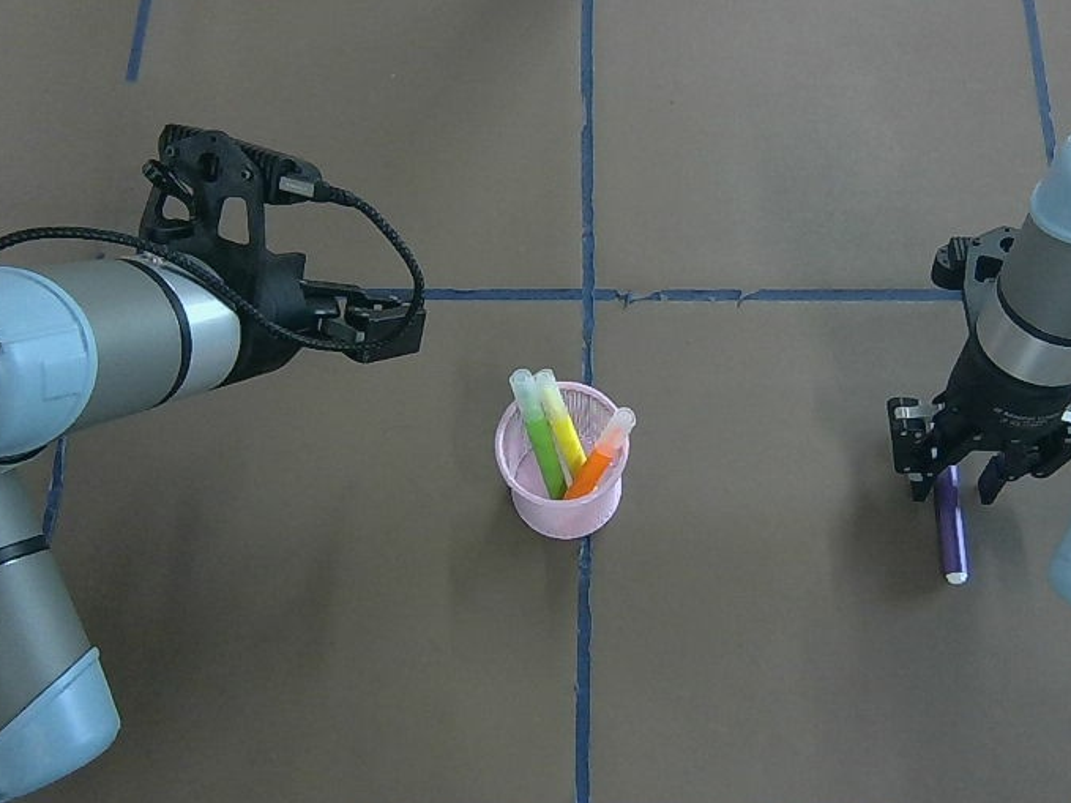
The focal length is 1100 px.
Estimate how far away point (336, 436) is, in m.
0.854
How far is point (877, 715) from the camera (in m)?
0.786
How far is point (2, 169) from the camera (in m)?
0.934
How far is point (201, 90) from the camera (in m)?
0.963
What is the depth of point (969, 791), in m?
0.764
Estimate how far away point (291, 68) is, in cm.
97.6
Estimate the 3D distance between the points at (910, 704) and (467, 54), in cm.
65.9
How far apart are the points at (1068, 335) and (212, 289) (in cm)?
46.2
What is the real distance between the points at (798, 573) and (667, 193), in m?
0.340
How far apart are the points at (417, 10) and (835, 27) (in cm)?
37.6
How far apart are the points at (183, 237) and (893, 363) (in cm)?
54.9
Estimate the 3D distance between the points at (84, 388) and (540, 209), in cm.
51.4
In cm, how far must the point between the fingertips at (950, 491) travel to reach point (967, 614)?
9.2
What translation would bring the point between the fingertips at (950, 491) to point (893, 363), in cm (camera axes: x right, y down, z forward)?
-3.0, -9.9, 4.9
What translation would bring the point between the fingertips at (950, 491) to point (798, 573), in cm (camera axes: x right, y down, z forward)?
-11.7, 6.0, -1.5
